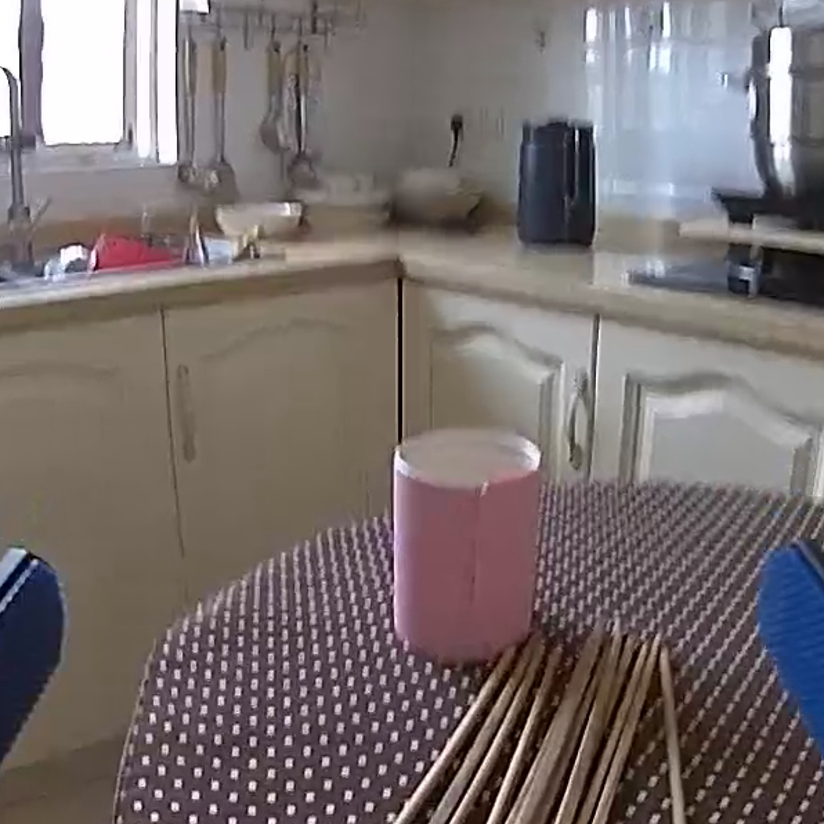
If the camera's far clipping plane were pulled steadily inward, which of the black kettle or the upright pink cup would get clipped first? the black kettle
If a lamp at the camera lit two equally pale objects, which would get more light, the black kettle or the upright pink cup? the upright pink cup
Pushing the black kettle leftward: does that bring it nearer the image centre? yes
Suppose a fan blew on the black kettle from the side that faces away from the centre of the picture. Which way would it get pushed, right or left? left
